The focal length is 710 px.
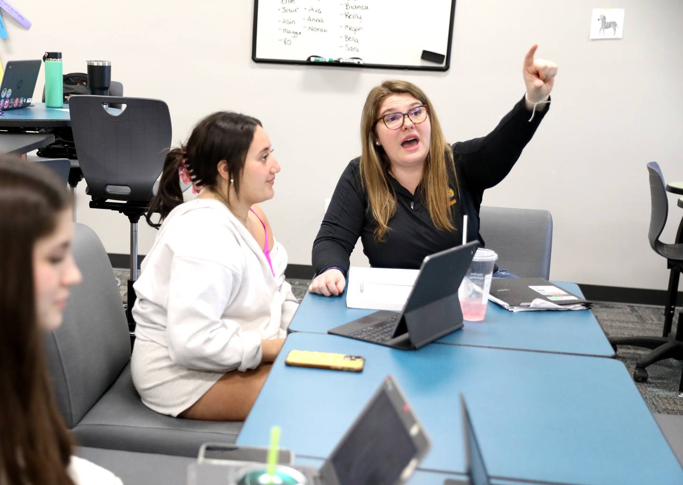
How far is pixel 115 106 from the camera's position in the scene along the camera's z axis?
2.97 m

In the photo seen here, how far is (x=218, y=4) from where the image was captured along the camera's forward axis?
3920 mm

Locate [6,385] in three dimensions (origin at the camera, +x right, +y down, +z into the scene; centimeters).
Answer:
(-36, 15, 75)

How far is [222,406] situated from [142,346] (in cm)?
25

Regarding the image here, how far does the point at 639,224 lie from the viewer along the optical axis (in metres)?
3.98

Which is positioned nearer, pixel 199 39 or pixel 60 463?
pixel 60 463

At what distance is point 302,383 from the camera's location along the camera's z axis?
50.6 inches

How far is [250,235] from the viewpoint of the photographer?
1735 mm

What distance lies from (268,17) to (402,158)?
204 cm

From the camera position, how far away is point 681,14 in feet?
12.3

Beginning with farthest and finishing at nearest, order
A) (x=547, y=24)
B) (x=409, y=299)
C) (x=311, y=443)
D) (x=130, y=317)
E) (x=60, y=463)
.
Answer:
(x=547, y=24), (x=130, y=317), (x=409, y=299), (x=311, y=443), (x=60, y=463)

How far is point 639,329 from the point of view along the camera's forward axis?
3.67 meters

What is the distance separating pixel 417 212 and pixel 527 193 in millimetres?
2005

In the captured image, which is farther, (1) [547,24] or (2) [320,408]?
(1) [547,24]

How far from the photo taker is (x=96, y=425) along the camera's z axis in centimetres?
155

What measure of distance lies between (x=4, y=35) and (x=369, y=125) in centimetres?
282

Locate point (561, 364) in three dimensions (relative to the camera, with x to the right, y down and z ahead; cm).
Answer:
(45, 25, 145)

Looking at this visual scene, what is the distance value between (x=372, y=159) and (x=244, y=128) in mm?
524

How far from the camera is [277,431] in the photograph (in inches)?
30.6

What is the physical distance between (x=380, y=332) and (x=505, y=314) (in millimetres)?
374

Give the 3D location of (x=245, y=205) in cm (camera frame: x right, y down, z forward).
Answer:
(-26, -10, 190)

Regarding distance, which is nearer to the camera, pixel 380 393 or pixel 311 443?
pixel 380 393

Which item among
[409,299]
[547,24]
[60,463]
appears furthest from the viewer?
[547,24]
